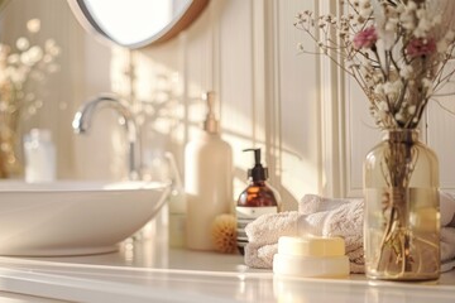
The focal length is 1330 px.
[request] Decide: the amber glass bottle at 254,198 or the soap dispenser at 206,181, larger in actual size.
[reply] the soap dispenser
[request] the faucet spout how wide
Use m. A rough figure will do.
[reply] about 0.1 m
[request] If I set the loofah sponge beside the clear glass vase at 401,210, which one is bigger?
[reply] the clear glass vase
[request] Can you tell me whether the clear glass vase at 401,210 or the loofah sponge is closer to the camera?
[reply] the clear glass vase
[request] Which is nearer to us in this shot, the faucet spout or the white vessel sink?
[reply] the white vessel sink
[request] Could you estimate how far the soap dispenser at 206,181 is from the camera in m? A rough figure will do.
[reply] about 2.2 m
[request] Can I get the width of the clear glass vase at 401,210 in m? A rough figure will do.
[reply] about 0.1 m
